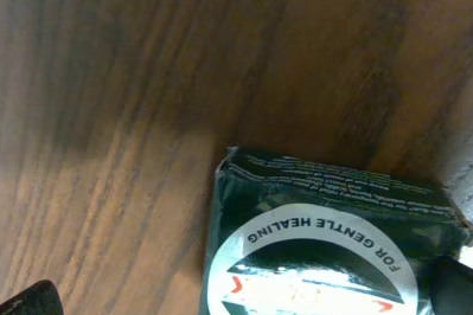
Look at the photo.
How far off are the gripper fingertips from the dark green Zam-Buk box @ (331,235)? 3.0cm from the fingertips.
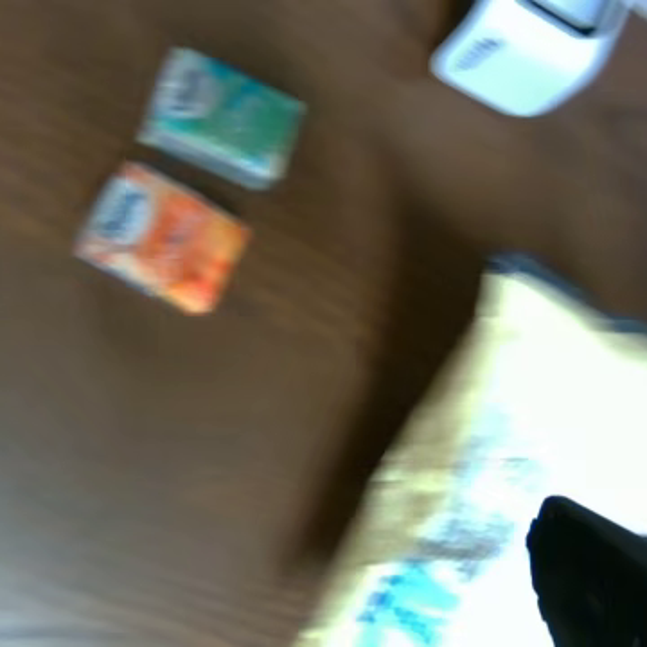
How far off are the gripper fingertips from the small teal-green packet @ (223,123)? 26.1cm from the fingertips.
